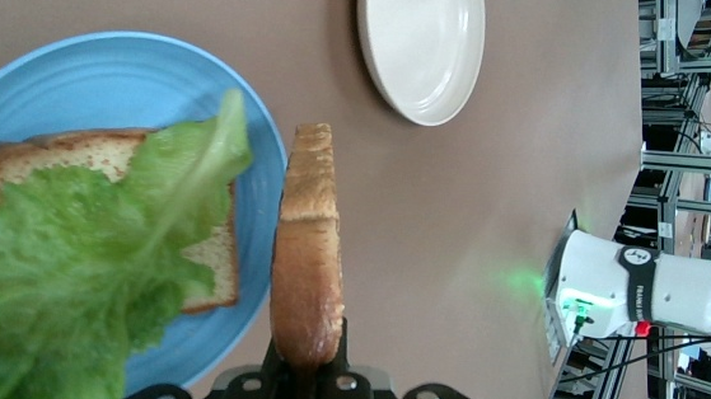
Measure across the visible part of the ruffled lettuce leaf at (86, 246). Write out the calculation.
Physical span ~ 10.2 cm
Opposite edges: (54, 167), (131, 355)
Span in pixels = sqrt((131 - 54)**2 + (355 - 167)**2) = 203 px
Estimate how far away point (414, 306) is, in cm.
53.0
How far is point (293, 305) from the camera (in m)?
0.124
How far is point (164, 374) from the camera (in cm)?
29.1
